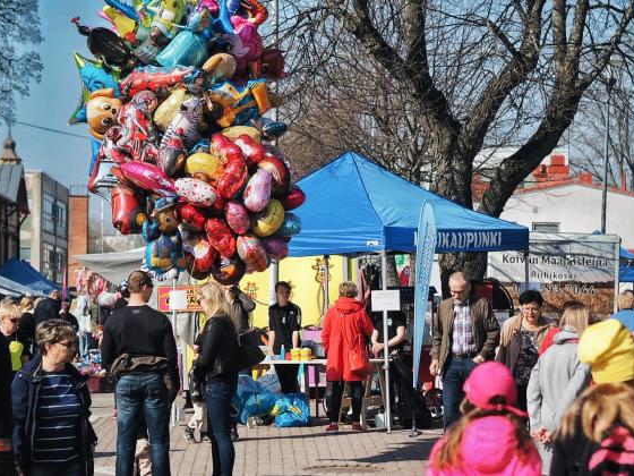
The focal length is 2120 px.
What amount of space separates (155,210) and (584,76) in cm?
1495

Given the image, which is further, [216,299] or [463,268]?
[463,268]

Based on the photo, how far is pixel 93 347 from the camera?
54420mm

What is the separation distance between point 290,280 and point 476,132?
706 centimetres

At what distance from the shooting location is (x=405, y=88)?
98.2 ft

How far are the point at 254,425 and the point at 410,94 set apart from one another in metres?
5.92

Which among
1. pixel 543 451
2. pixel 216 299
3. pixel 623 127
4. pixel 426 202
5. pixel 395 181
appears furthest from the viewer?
pixel 623 127

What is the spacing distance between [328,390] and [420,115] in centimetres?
772

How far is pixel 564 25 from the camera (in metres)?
31.1

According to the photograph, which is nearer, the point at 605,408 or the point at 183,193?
the point at 605,408

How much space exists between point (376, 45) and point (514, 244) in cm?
379

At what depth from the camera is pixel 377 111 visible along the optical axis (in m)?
50.0

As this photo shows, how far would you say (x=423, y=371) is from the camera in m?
28.8

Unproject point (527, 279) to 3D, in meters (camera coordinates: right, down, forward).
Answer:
(3.09, 0.61, 31.17)

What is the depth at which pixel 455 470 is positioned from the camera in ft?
28.2

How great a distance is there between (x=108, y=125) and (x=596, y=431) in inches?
340

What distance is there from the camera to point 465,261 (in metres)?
32.3

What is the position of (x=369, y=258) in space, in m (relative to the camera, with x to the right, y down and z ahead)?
(1.16, 0.46, 46.80)

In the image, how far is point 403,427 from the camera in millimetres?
26121

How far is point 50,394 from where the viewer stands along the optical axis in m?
12.3

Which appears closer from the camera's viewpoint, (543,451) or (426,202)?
(543,451)

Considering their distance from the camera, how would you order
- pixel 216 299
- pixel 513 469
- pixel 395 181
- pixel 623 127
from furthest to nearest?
pixel 623 127 → pixel 395 181 → pixel 216 299 → pixel 513 469

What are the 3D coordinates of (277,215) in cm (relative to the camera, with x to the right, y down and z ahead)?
(-31, -18, 1695)
